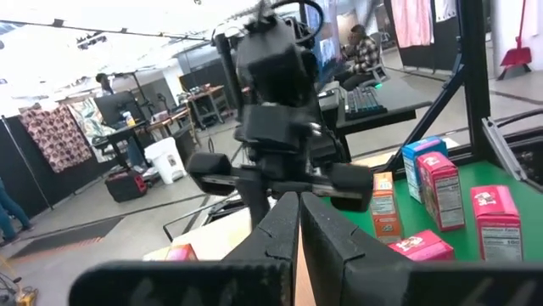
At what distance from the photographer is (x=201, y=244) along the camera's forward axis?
42.9 centimetres

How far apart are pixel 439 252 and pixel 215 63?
5.664 m

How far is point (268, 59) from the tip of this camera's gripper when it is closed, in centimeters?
18.1

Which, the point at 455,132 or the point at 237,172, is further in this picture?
the point at 455,132

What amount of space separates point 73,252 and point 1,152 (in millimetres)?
2607

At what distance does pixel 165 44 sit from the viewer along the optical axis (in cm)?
519.8

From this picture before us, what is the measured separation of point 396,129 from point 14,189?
5599 mm

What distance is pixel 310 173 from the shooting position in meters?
0.284

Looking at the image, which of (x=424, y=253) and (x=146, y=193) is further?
(x=146, y=193)

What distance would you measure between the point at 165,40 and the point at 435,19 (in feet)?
15.601

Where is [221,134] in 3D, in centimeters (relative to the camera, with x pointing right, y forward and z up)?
(-102.6, 533.7, 40.4)

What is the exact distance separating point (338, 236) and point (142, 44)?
19.716ft

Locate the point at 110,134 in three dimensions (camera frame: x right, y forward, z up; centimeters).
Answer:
(-232.6, 389.1, 29.7)

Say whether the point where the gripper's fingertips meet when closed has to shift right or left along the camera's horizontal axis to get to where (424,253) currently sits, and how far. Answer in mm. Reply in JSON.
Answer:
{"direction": "right", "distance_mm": 157}

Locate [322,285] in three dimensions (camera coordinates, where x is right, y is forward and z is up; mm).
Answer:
(13, 74, -35)

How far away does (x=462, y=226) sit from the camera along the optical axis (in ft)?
1.572

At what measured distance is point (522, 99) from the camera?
9.701 feet

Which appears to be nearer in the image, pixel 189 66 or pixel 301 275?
pixel 301 275

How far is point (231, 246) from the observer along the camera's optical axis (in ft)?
1.324

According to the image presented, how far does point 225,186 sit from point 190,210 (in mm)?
2888

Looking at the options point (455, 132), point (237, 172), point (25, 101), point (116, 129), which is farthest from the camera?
point (25, 101)

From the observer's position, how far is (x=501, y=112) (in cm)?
284.7

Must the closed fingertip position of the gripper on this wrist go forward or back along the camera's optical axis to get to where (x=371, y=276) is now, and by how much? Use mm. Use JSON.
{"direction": "back", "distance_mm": 64}

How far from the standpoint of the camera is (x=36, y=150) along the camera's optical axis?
15.247 feet

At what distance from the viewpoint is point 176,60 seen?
531.5cm

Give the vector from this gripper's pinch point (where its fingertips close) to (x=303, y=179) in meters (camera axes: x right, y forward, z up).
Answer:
(0.019, 0.167, -0.005)

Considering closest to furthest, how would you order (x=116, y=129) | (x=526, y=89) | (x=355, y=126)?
(x=355, y=126), (x=526, y=89), (x=116, y=129)
